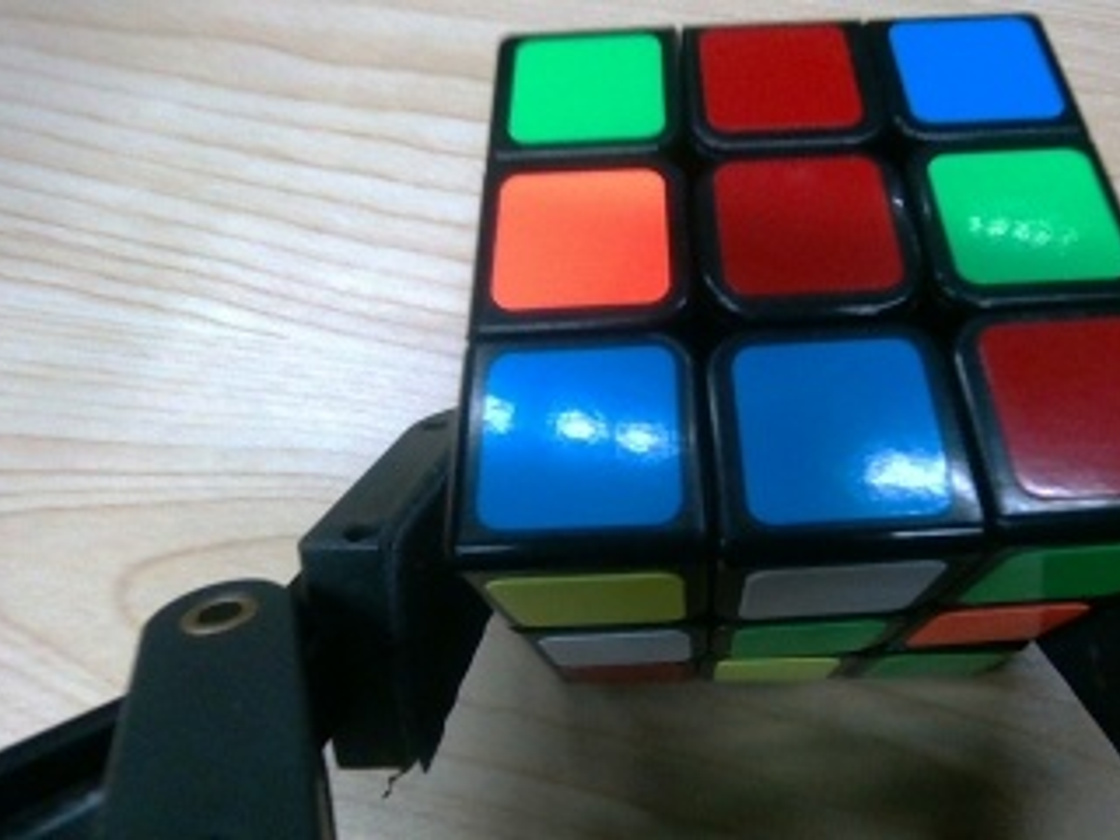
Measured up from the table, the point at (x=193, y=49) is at 0 mm.
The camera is 106 mm above the table.
